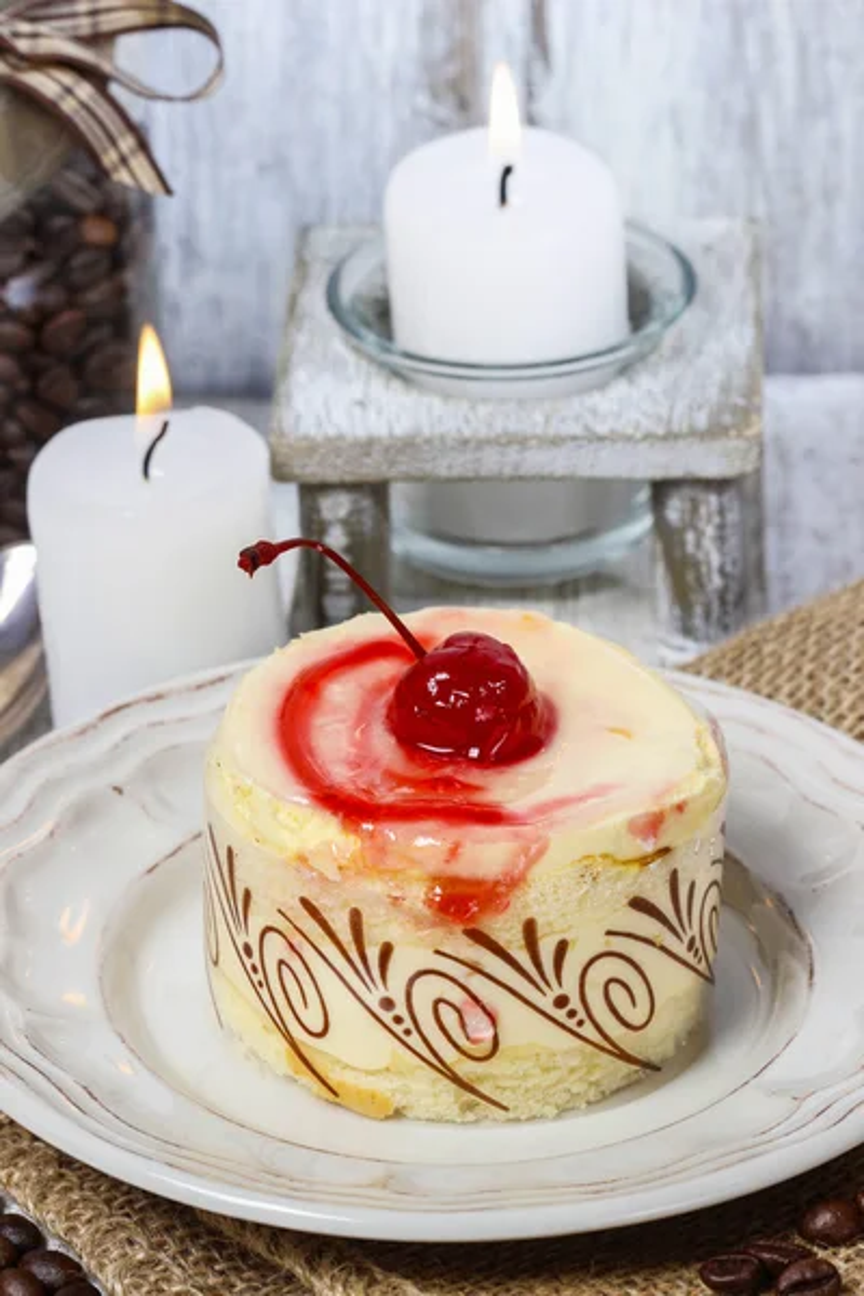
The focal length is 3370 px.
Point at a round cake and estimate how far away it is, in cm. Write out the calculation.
Location: (461, 867)
Endpoints: (210, 841), (716, 893)
Span in the image = √((716 − 210)² + (893 − 841)²) = 509 px
True span ≈ 8.0 cm
Depth = focal length × true span / span in the image = 3370 × 8.0 / 509 = 53.0 cm
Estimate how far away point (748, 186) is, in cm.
82.7
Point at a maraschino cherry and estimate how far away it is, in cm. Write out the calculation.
Location: (448, 683)
Endpoints: (260, 541), (536, 752)
Span in the image = √((536 − 260)² + (752 − 541)²) = 347 px
True span ≈ 5.5 cm
Depth = focal length × true span / span in the image = 3370 × 5.5 / 347 = 53.4 cm
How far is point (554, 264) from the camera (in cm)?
68.4
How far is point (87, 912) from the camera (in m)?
0.574
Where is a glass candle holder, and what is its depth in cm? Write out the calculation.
Location: (504, 506)
Endpoints: (500, 584), (629, 225)
Span in the image = √((629 − 500)² + (584 − 225)²) = 381 px
True span ≈ 8.4 cm
Depth = focal length × true span / span in the image = 3370 × 8.4 / 381 = 74.3 cm
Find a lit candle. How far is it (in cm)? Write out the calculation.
Location: (150, 547)
Endpoints: (111, 703), (154, 335)
Span in the image = √((154 − 111)² + (703 − 335)²) = 371 px
True span ≈ 7.1 cm
Depth = focal length × true span / span in the image = 3370 × 7.1 / 371 = 64.5 cm
